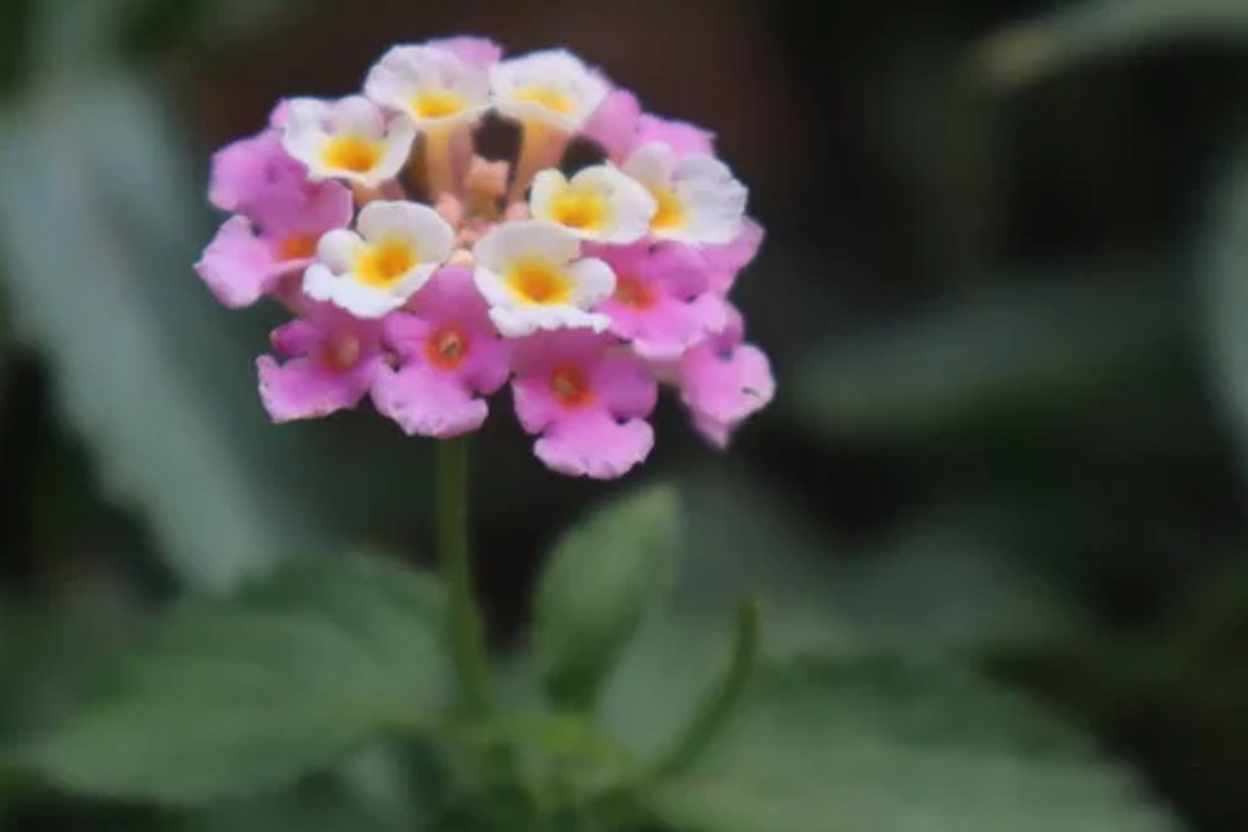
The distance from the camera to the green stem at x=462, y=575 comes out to 171 millimeters.
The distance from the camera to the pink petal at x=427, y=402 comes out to 153 millimeters.
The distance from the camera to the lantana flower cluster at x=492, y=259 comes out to 157 millimeters.
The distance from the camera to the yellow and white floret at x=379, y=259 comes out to 158 millimeters.
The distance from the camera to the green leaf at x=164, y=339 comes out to 233 millimeters.
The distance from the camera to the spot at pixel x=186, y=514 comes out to 221 millimeters.
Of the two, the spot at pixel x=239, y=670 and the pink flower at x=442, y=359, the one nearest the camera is the pink flower at x=442, y=359.
